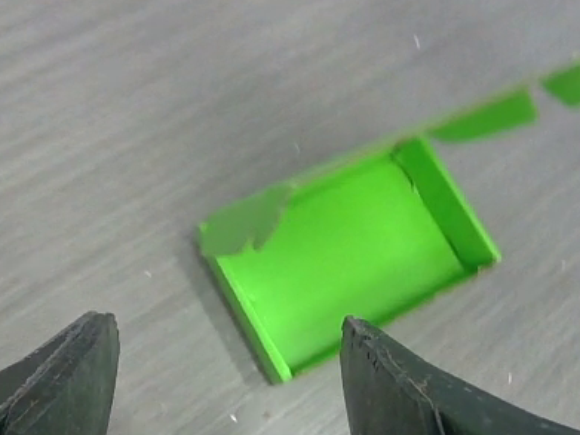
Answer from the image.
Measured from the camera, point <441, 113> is 35.4 cm away.
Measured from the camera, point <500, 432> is 7.5 cm away.
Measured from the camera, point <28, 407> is 8.2 cm away.
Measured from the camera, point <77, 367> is 10.6 cm away.
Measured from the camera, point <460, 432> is 7.4 cm away.
